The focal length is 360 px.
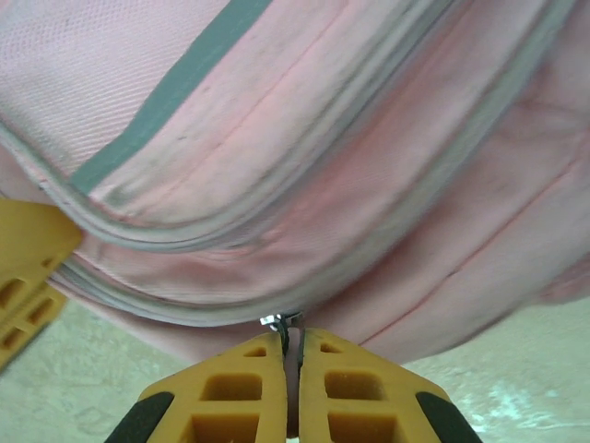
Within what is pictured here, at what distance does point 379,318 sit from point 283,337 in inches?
2.16

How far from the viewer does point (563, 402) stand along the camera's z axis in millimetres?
165

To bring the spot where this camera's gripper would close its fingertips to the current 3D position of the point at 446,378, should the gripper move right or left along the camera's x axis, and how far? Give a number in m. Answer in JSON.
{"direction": "right", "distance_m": 0.078}

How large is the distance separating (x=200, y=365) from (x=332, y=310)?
0.218 ft

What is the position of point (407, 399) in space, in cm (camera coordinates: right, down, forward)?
(1.9, 3.0, 6.0)

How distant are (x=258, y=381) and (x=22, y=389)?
355 mm

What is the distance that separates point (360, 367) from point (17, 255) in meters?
0.11

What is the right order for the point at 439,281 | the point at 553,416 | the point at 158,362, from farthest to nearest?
the point at 158,362 → the point at 553,416 → the point at 439,281

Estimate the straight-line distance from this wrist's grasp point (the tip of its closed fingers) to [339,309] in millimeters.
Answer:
40

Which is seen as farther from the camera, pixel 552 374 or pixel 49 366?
pixel 49 366

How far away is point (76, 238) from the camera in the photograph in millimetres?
128

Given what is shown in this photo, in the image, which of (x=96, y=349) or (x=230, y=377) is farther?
(x=96, y=349)

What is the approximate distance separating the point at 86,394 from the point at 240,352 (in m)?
0.28

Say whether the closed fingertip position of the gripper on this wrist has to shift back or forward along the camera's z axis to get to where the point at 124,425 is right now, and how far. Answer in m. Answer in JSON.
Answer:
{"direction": "back", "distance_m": 0.039}

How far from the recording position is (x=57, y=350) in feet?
0.99

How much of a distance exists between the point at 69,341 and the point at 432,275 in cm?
30.0

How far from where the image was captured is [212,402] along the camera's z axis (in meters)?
0.06

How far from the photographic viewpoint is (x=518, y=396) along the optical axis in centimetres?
17.2

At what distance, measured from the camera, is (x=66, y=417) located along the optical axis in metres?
0.29

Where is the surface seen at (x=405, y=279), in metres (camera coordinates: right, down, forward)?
(0.039, 0.021, 0.126)

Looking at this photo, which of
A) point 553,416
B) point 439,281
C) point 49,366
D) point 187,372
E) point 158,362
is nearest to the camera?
point 187,372

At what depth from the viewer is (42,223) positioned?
0.403 ft

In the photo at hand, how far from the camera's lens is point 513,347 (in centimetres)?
17.5

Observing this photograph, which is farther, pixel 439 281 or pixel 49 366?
pixel 49 366

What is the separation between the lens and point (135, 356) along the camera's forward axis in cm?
26.8

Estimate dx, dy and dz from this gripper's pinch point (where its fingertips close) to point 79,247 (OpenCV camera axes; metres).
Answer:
(-0.078, -0.024, 0.037)

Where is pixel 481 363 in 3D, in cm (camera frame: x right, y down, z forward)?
(9.4, 7.2, 17.9)
